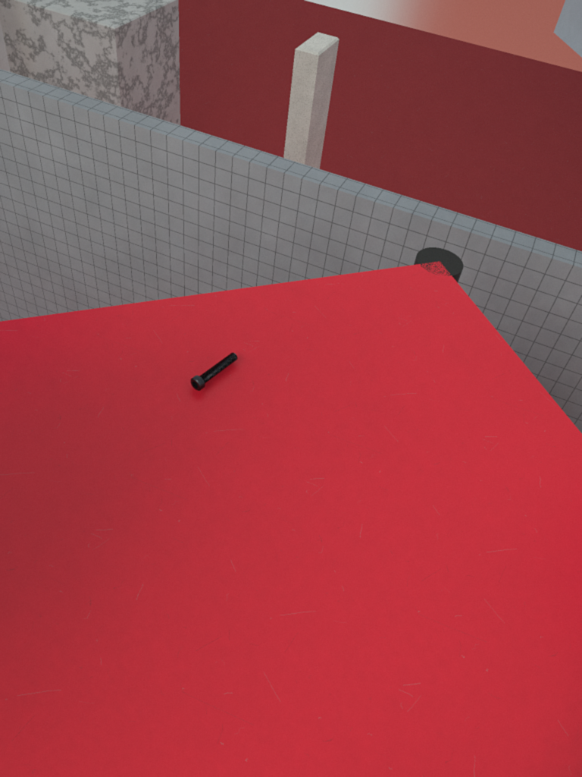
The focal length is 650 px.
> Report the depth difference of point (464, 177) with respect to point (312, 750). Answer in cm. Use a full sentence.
Depth-wise, point (464, 177) exceeds point (312, 750) by 261 centimeters.
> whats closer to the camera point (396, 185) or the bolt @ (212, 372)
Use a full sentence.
The nearer to the camera, of point (396, 185) and the bolt @ (212, 372), is the bolt @ (212, 372).
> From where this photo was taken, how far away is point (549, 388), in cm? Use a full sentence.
Looking through the camera, point (549, 388) is about 49 centimeters away.
